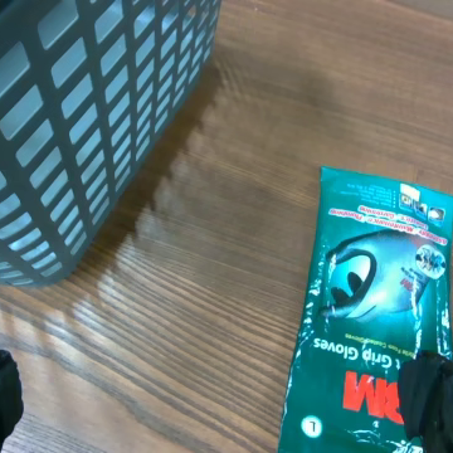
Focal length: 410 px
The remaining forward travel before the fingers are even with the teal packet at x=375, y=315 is 21.3 cm.
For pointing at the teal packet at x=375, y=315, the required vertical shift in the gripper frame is down.
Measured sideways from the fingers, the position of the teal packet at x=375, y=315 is 13.8 cm right.
